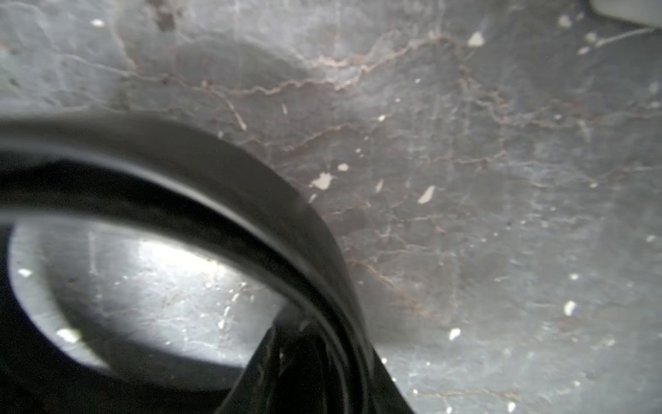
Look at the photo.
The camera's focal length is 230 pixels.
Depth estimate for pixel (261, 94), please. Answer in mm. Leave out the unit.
69
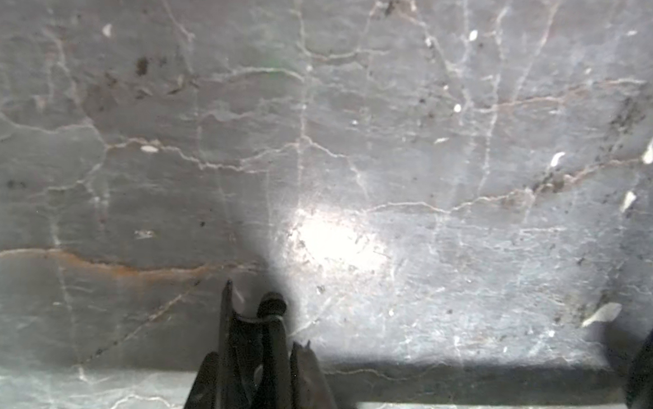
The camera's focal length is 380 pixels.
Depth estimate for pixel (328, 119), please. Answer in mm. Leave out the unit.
81
